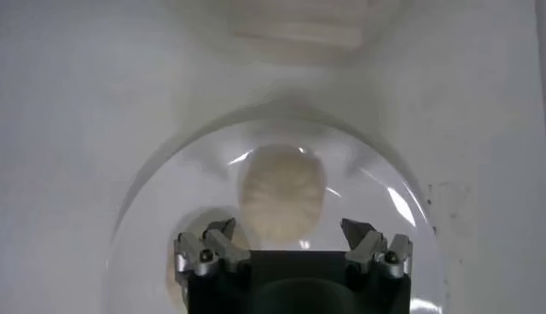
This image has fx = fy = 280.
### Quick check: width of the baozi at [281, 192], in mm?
81 millimetres

